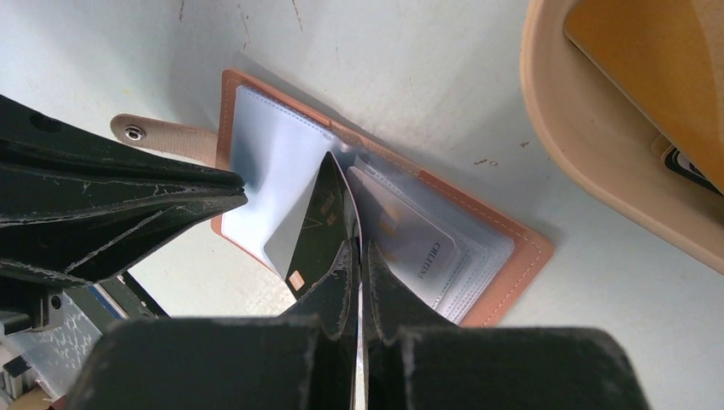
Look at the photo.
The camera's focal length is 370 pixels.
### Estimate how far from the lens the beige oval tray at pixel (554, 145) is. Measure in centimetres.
~8.3 cm

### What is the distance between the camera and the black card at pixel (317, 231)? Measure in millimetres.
~174 mm

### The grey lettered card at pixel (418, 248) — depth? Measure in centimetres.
~14.0 cm

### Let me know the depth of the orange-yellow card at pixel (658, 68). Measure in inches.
~3.7 in

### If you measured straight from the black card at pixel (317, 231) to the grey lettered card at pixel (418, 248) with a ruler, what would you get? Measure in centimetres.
~5.5 cm

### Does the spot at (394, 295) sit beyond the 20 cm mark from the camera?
no

